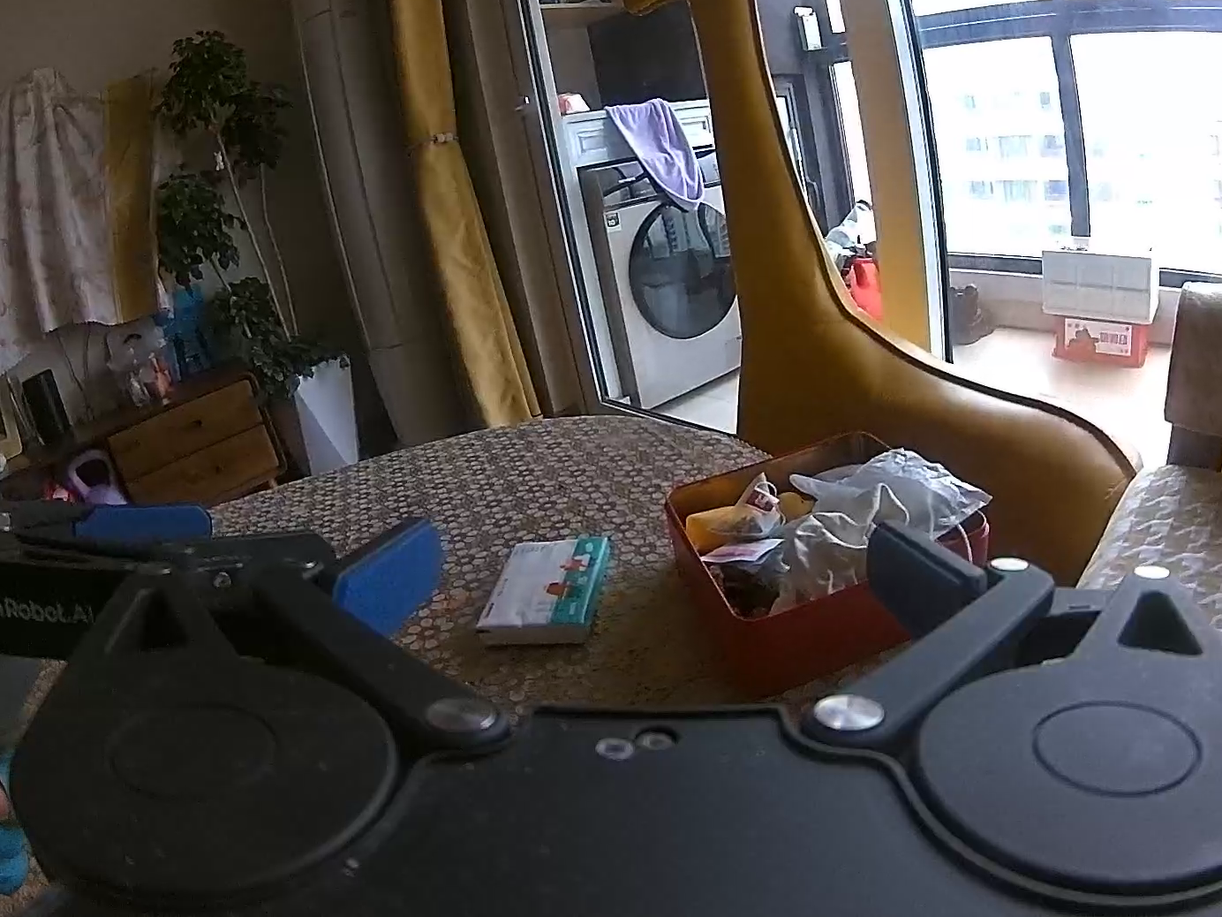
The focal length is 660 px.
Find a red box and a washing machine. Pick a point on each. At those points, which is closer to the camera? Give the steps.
Red box: pixel (1085, 341), depth ≈ 190.0 cm
Washing machine: pixel (663, 257), depth ≈ 214.8 cm
Compare the depths: 190.0 < 214.8
Answer: red box
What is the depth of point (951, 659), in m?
0.066
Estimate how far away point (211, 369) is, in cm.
176.9
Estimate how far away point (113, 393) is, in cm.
159.1
